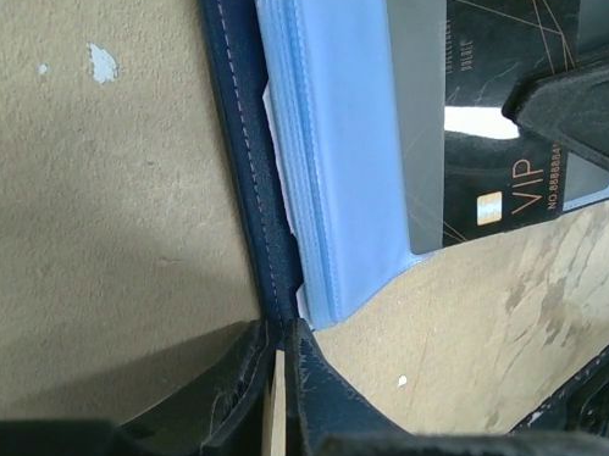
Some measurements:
How far does the surface at (x=92, y=146) lie from the point of view of this shot?
Answer:
10.6 cm
How far away does the surface at (x=26, y=181) sit from the point where this was shot?
Answer:
10.1 cm
Let me know the depth of the surface at (x=173, y=5).
Answer:
10.8 cm
What depth would a depth sensor at the camera report for the surface at (x=68, y=301)?
Answer:
11.3 cm
How far is it from the surface at (x=557, y=88) over to the surface at (x=139, y=333)?
Answer:
13.1 cm
